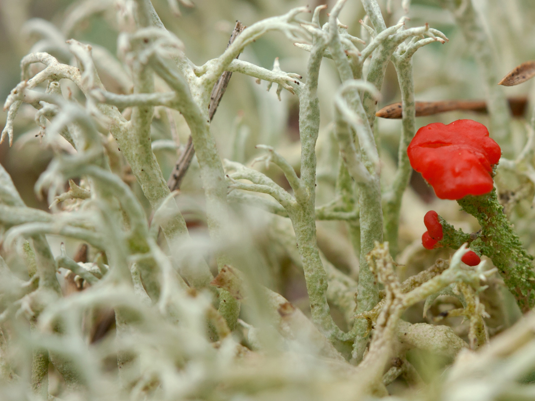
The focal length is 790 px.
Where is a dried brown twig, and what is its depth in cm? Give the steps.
Pixel: (212, 110)
Opposite edges: (171, 191), (243, 25)
Apparent span = sqrt((243 - 171)^2 + (191 - 25)^2) = 181 px
Real span ≈ 1.1 cm
Depth = focal length * real span / apparent span = 790 * 1.1 / 181 = 4.8 cm
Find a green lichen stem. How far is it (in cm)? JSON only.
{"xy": [505, 248], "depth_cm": 4.1}
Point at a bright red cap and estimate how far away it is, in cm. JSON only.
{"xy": [455, 158], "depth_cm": 3.8}
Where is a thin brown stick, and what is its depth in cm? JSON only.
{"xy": [474, 107], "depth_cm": 5.5}
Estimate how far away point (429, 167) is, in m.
0.038
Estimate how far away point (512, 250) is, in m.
0.042
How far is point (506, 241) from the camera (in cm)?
4.1
